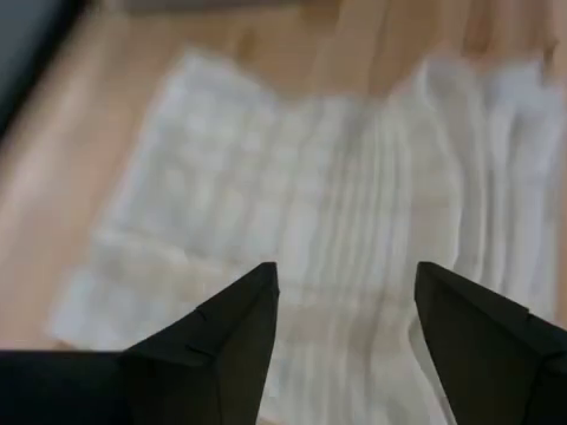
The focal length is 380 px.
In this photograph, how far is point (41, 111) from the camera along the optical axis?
358mm

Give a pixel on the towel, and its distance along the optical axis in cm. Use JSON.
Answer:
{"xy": [333, 224], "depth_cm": 25.5}

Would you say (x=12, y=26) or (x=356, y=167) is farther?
(x=12, y=26)

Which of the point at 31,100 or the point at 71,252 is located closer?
the point at 71,252

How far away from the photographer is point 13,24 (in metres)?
0.394

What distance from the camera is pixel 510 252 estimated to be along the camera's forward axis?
0.738ft

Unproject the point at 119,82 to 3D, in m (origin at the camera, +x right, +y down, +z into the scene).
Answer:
(-0.149, -0.119, 0.355)

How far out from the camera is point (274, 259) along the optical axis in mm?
253

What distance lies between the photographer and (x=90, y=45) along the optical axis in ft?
1.267

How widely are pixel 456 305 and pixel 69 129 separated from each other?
0.358 meters

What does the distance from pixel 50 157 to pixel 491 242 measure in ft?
1.143

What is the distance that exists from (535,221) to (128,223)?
10.96 inches

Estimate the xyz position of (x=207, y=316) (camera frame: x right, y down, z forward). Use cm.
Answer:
(-1.4, 2.0, 7.2)

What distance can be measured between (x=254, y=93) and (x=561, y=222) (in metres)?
0.240

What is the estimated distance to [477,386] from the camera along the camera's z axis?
2.79 inches

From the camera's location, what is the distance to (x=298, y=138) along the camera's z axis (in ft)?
0.954

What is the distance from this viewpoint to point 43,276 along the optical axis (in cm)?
28.3

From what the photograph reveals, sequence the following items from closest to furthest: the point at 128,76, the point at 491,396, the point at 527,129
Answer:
the point at 491,396 < the point at 527,129 < the point at 128,76
